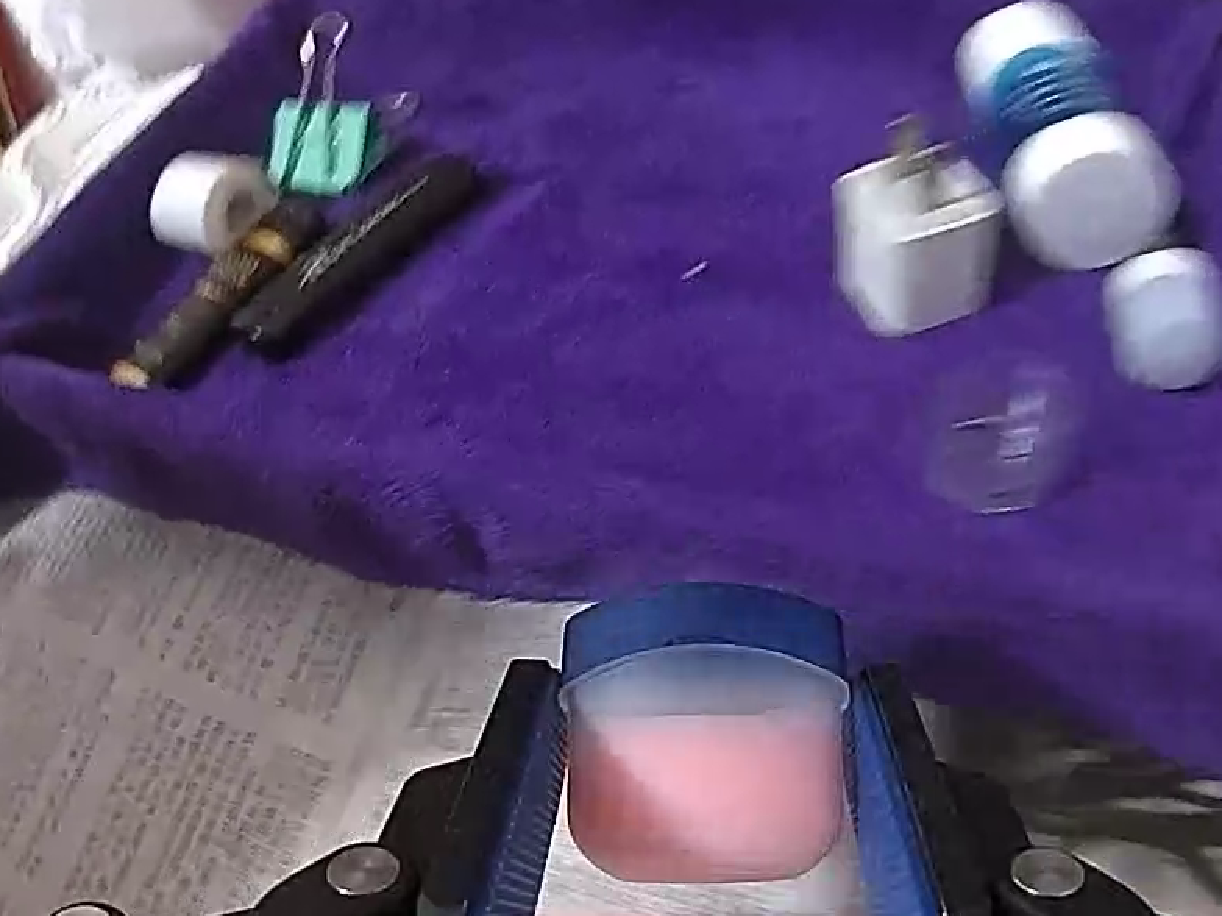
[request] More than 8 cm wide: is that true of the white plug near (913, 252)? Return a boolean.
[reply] false
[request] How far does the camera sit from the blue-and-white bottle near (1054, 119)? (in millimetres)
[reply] roughly 204 mm
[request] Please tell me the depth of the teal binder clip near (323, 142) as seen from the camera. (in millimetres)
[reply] roughly 270 mm
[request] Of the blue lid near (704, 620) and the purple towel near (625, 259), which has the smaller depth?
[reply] the blue lid
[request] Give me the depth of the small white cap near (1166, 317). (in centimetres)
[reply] roughly 18.1 cm
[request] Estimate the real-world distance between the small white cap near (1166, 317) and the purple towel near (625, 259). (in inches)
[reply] roughly 5.1 in
